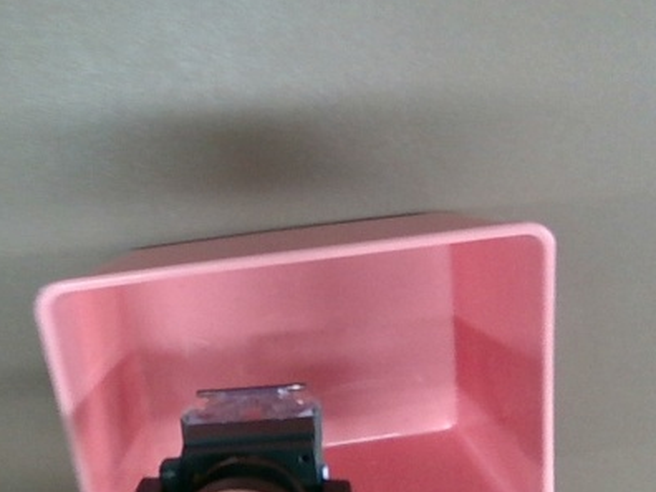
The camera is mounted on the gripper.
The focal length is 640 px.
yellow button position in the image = Not in frame.
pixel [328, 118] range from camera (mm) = 241
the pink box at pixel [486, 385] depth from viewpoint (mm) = 249
